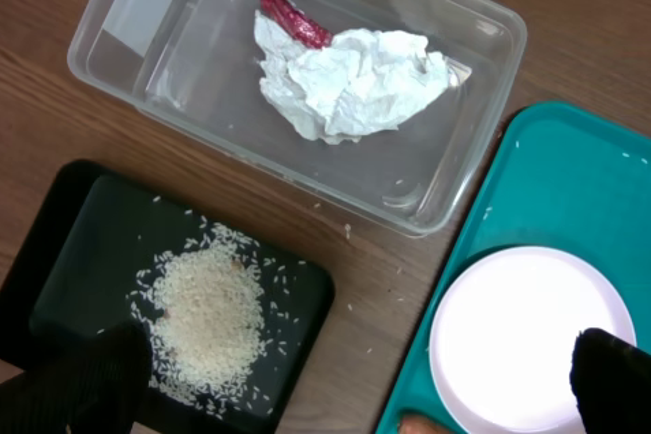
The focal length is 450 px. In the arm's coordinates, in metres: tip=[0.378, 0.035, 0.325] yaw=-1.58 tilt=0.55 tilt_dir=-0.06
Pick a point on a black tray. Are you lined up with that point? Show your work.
Black tray: at (105, 224)
Spot straight below the gripper: (351, 255)
Gap right in the image ≈ -0.237 m
Gap up in the image ≈ 0.027 m
Image right, in the arm's axes = (cos(yaw), sin(yaw)) = (cos(-1.58), sin(-1.58)) = (-0.009, -1.000)
Image up, in the arm's axes = (-sin(yaw), cos(yaw)) = (1.000, -0.009)
Move = gap right × image right + gap up × image up = -0.237 × (-0.009, -1.000) + 0.027 × (1.000, -0.009) = (0.029, 0.237) m
New position = tip + move = (0.378, 0.035) + (0.029, 0.237) = (0.407, 0.272) m
Length of the move = √(0.029² + 0.237²) = 0.239 m
Lined up (within 0.02 m)? 0.239 ≥ 0.02, so no
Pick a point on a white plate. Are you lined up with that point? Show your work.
White plate: at (530, 296)
Spot straight below the gripper: (351, 255)
Gap right in the image ≈ 0.167 m
Gap up in the image ≈ -0.036 m
Image right, in the arm's axes = (cos(yaw), sin(yaw)) = (cos(-1.58), sin(-1.58)) = (-0.009, -1.000)
Image up, in the arm's axes = (-sin(yaw), cos(yaw)) = (1.000, -0.009)
Move = gap right × image right + gap up × image up = 0.167 × (-0.009, -1.000) + (-0.036) × (1.000, -0.009) = (-0.038, -0.167) m
New position = tip + move = (0.378, 0.035) + (-0.038, -0.167) = (0.340, -0.132) m
Length of the move = √((-0.038)² + (-0.167)²) = 0.171 m
Lined up (within 0.02 m)? 0.171 ≥ 0.02, so no
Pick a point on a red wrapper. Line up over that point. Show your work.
Red wrapper: at (302, 29)
Spot straight below the gripper: (351, 255)
Gap right in the image ≈ -0.047 m
Gap up in the image ≈ 0.201 m
Image right, in the arm's axes = (cos(yaw), sin(yaw)) = (cos(-1.58), sin(-1.58)) = (-0.009, -1.000)
Image up, in the arm's axes = (-sin(yaw), cos(yaw)) = (1.000, -0.009)
Move = gap right × image right + gap up × image up = -0.047 × (-0.009, -1.000) + 0.201 × (1.000, -0.009) = (0.201, 0.045) m
New position = tip + move = (0.378, 0.035) + (0.201, 0.045) = (0.579, 0.080) m
Length of the move = √(0.201² + 0.045²) = 0.206 m
Lined up already (within 0.02 m)? 0.206 ≥ 0.02, so no
